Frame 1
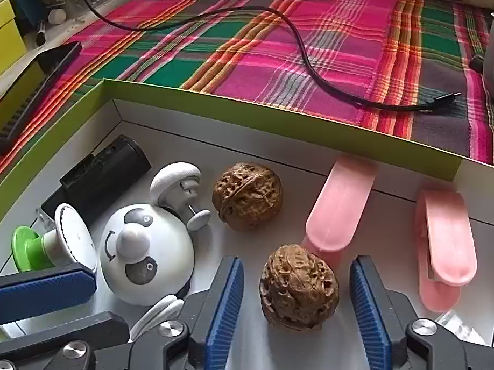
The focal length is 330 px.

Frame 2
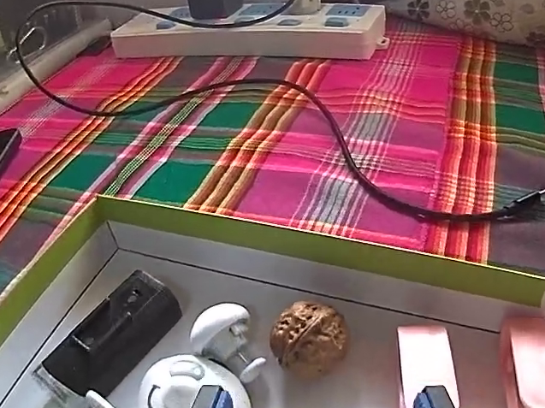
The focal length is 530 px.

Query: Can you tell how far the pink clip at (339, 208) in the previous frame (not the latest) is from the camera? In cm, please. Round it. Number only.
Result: 12
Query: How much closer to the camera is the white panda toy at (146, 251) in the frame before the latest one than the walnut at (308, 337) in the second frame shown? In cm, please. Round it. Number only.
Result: 7
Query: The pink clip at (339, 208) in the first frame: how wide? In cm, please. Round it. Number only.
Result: 2
